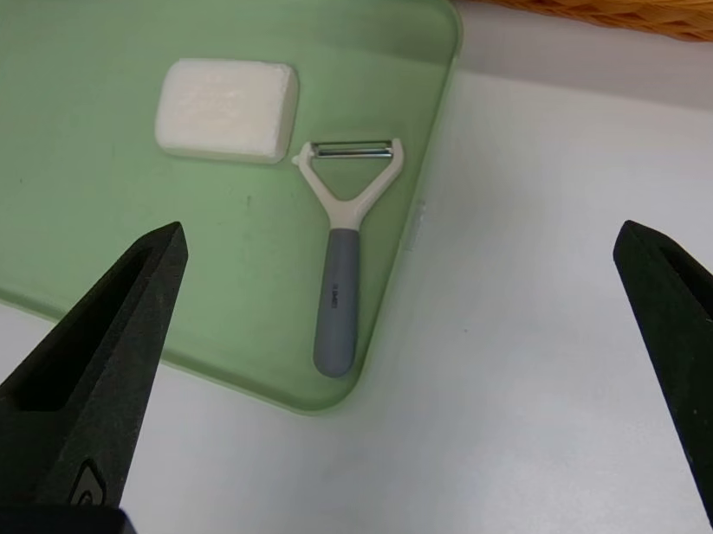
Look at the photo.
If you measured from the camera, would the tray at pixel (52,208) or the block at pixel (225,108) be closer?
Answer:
block
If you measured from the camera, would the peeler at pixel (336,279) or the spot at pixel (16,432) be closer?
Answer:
spot at pixel (16,432)
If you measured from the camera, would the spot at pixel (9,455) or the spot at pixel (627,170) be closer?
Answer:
spot at pixel (9,455)
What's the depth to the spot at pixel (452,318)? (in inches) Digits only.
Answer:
12.8
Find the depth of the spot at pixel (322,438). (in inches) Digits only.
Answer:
13.2
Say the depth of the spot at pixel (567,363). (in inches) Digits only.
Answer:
12.1
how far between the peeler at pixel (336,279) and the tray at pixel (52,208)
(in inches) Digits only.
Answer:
8.9
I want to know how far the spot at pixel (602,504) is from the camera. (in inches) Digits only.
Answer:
11.6
